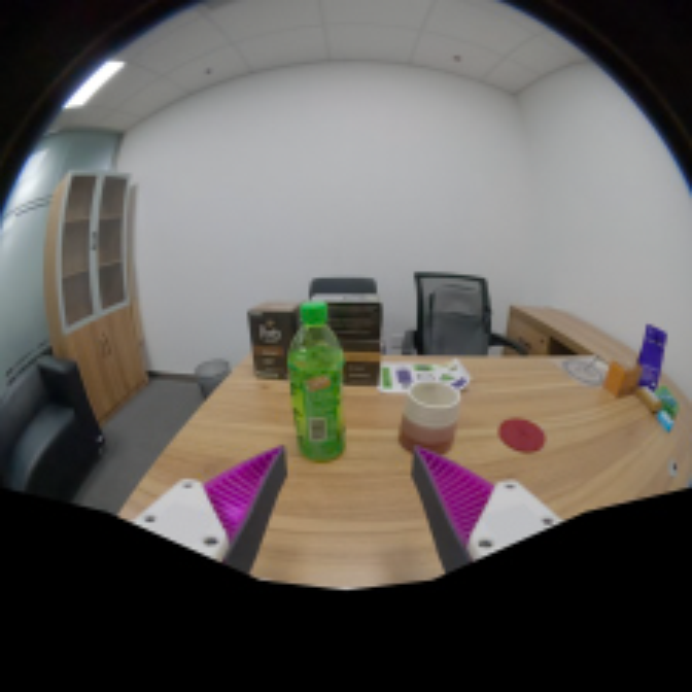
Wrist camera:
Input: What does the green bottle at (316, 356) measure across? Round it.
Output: 0.06 m
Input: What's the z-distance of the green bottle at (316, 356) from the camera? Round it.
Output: 0.30 m
